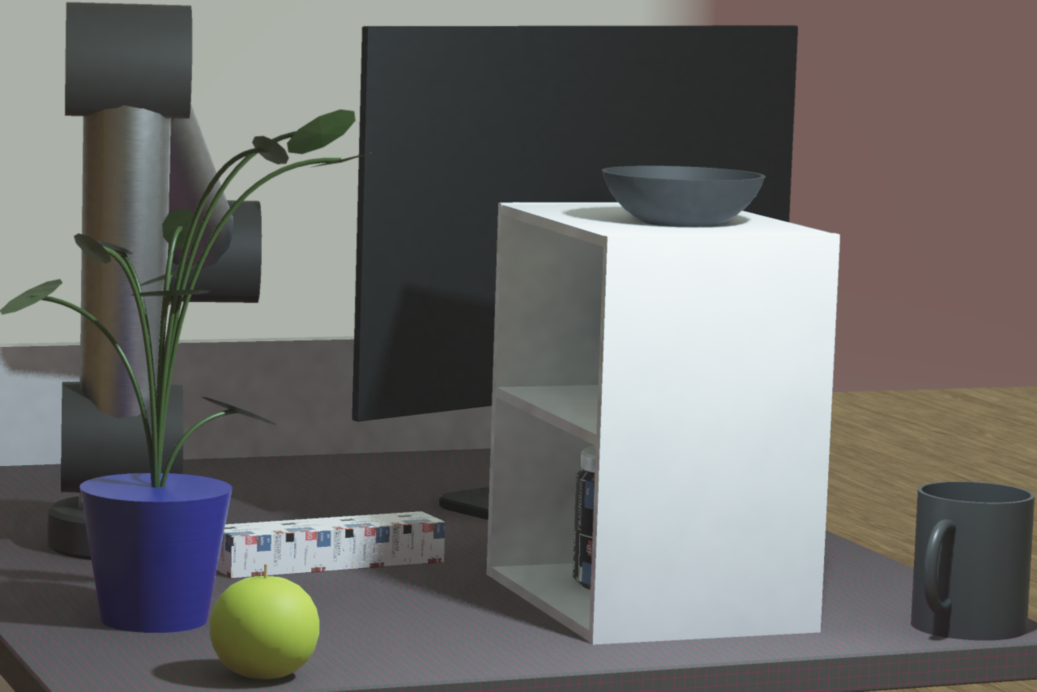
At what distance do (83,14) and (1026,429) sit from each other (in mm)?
5001

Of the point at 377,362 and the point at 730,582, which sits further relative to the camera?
the point at 377,362

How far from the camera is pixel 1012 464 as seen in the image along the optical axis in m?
6.691

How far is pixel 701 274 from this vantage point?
7.459ft

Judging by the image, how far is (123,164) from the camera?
2.456 metres

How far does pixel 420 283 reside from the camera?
2638 mm

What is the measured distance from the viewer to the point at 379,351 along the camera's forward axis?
2615 millimetres

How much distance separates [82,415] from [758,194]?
2.451 ft

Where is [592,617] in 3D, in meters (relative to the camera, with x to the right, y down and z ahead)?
(0.056, 0.205, 2.287)

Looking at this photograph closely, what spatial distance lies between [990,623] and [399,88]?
2.244 feet

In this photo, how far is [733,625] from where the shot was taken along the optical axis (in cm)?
232.5

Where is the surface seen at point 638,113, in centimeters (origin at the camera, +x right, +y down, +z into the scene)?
(11.1, -21.4, 279.7)

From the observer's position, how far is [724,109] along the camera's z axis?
2876mm

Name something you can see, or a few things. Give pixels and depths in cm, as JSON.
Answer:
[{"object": "bowl", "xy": [682, 195], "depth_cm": 229.7}, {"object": "box", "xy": [331, 544], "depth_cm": 250.6}]

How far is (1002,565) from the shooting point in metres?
2.337

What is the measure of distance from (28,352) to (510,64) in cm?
58.0

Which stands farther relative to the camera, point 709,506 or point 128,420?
point 128,420

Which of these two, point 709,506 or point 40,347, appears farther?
point 40,347
